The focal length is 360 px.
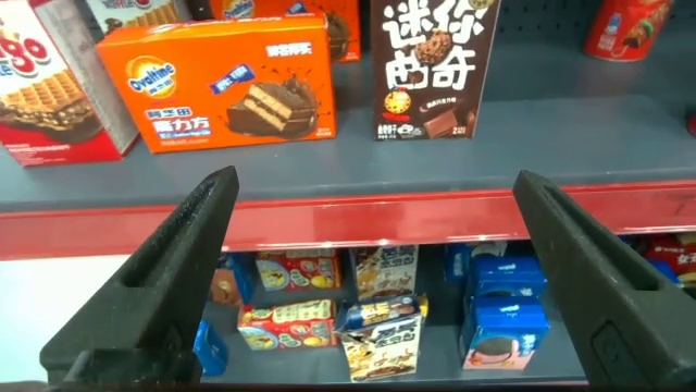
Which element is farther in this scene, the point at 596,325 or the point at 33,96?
the point at 33,96

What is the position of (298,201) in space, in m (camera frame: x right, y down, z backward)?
(-0.038, 0.000, -0.279)

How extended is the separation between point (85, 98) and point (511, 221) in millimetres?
360

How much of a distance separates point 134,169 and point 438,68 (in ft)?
0.915

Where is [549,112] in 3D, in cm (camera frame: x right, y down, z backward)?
(19.7, -8.8, -34.8)

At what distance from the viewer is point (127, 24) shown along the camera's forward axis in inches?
16.60

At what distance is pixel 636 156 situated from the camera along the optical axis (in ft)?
0.959

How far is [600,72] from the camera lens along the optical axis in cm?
40.4

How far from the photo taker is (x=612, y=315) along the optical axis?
0.078 meters

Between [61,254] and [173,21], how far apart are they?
28.7 centimetres

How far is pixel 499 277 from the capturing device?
534mm

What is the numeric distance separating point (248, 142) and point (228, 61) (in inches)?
2.96

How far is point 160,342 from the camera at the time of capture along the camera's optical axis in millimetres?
74

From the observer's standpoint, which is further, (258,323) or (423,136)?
(258,323)

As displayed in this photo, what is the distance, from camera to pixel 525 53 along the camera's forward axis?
0.452 m

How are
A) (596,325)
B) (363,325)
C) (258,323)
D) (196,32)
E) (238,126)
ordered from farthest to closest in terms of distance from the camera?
(258,323)
(363,325)
(238,126)
(196,32)
(596,325)

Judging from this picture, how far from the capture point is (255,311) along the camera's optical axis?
57.7cm

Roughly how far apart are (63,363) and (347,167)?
0.249m

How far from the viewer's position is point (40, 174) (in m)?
0.329

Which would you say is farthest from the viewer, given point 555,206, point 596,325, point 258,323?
point 258,323

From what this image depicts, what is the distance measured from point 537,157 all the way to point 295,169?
20.3 cm

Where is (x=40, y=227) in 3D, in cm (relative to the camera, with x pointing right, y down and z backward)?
(-26.3, 2.1, -30.4)
